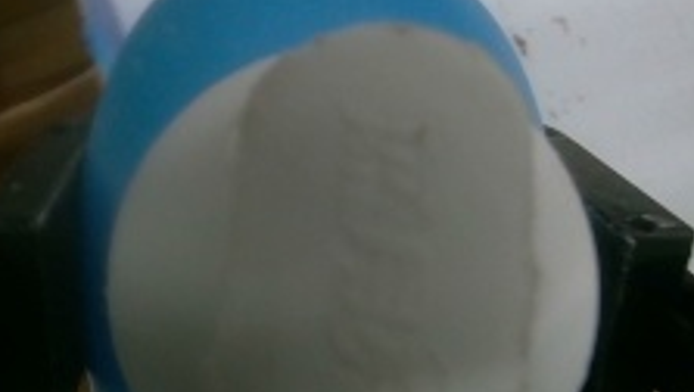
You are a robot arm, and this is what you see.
1. How far do you reckon the spot at pixel column 42, row 188 is from the bottle at pixel column 337, row 262? Give it in centimeters. Just the number.
4.0
2. What's the camera depth reading for the spot at pixel column 633, row 278? Give it in centimeters. Just the number.
8.4
3. Check which of the bottle at pixel column 337, row 262 and the spot at pixel column 617, row 79 is farther from the camera.
spot at pixel column 617, row 79
4. Distance of the spot at pixel column 315, row 290 from the lens? Give it in centimeters. Just the number.
6.2
5. Work out how far the spot at pixel column 42, row 188 is from the camera's viewpoint. Give it in centimeters. Just the number.
7.8
6. Which is the more distant of the spot at pixel column 636, row 23 and the spot at pixel column 424, row 253?
spot at pixel column 636, row 23
